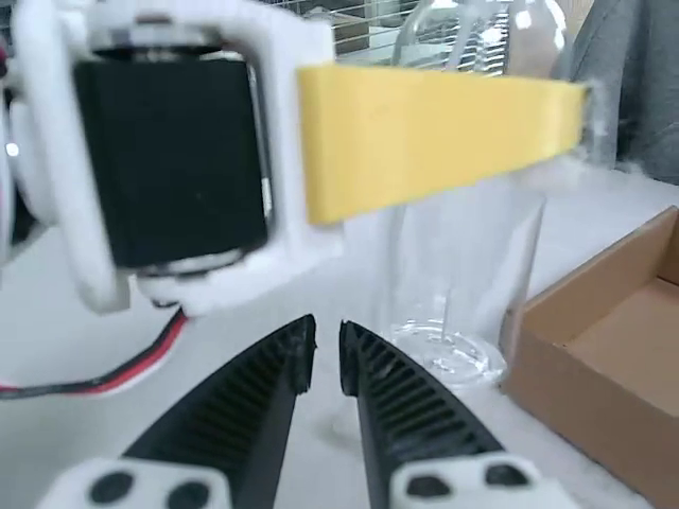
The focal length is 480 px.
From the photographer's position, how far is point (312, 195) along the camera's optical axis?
73 millimetres

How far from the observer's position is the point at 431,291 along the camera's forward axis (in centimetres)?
31.8

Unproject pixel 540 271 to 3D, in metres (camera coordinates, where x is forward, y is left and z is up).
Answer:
(0.336, -0.135, -0.012)

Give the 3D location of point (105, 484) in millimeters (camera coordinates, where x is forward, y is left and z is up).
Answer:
(71, 36, -34)

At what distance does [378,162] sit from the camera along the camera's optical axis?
75 mm

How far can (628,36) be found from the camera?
1.445 feet

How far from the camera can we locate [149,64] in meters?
0.061

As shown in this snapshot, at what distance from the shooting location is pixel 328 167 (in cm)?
7.0

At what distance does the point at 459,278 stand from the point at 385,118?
0.267 m

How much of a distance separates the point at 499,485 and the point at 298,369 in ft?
0.189

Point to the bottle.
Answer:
[467,266]

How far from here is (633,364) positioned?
0.266 meters

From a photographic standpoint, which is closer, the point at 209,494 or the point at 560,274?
the point at 209,494

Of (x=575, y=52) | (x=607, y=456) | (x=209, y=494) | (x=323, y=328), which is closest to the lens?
(x=209, y=494)

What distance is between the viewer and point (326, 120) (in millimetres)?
68

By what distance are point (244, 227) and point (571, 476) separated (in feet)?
0.685

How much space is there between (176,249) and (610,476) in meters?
0.225

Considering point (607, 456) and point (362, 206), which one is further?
point (607, 456)
